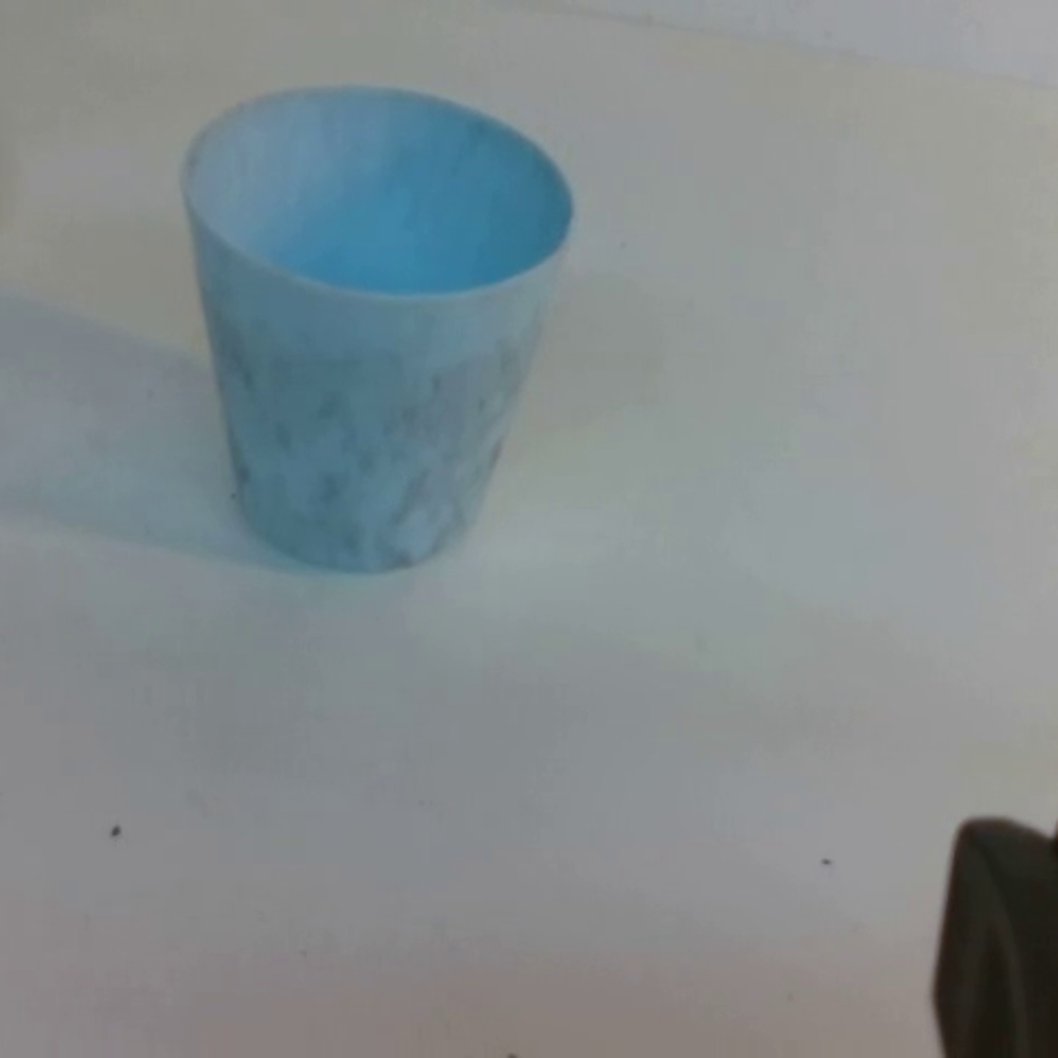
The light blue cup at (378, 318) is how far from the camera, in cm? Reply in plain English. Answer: The range from the camera to the light blue cup at (378, 318) is 23.5 cm.
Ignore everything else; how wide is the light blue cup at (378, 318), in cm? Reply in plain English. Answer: The true width of the light blue cup at (378, 318) is 6.6 cm.
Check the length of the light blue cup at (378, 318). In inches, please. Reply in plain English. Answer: The estimate for the length of the light blue cup at (378, 318) is 3.9 in.
